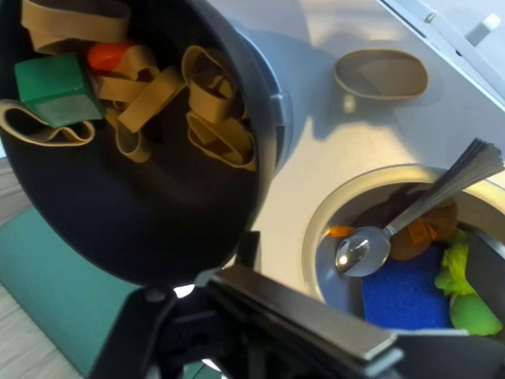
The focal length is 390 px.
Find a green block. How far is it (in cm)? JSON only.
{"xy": [53, 83], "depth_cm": 20.8}
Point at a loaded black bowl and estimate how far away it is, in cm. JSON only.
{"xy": [154, 216], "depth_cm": 25.7}
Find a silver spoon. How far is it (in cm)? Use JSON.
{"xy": [362, 253], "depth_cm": 28.1}
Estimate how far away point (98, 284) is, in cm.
116.6
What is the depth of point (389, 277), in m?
0.289
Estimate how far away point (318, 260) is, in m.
0.288
